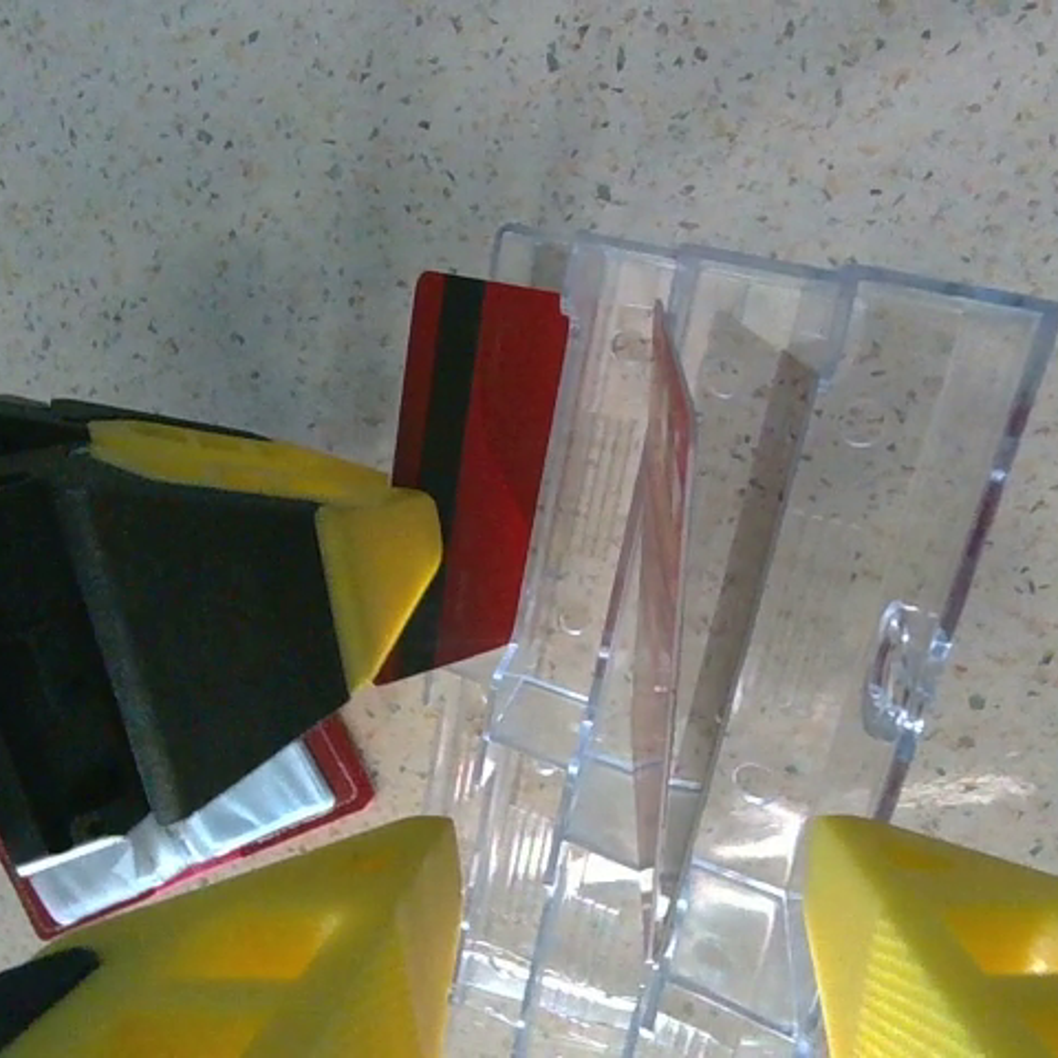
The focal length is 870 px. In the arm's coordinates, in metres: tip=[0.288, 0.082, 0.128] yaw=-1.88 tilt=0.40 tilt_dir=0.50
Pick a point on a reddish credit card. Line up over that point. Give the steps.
Reddish credit card: at (486, 362)
Spot straight below the gripper: (775, 592)
Gap right in the picture ~ -0.053 m
Gap up in the picture ~ 0.053 m
Picture right, in the arm's axes = (cos(yaw), sin(yaw)) = (cos(-1.88), sin(-1.88)) = (-0.304, -0.953)
Picture up, in the arm's axes = (-sin(yaw), cos(yaw)) = (0.953, -0.304)
Move = gap right * picture right + gap up * picture up = -0.053 * (-0.304, -0.953) + 0.053 * (0.953, -0.304) = (0.067, 0.034) m
Goal = tip + move = (0.288, 0.082) + (0.067, 0.034) = (0.355, 0.116) m
Length of the move = sqrt(0.067**2 + 0.034**2) = 0.075 m
Lined up already (within 0.02 m)? 0.075 >= 0.02, so no
